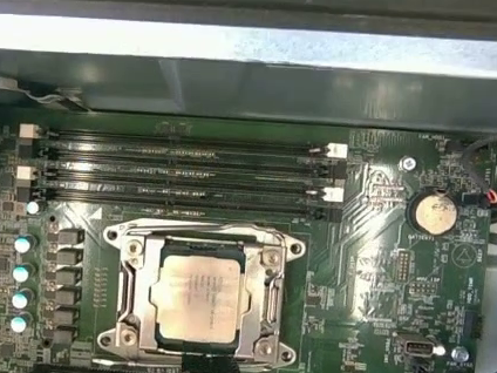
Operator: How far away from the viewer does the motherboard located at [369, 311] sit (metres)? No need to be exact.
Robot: 0.24
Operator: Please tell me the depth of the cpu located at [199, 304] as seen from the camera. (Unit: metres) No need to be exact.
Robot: 0.23
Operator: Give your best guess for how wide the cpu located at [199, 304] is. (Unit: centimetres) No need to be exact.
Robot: 5
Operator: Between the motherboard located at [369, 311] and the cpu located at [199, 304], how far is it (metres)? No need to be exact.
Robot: 0.09
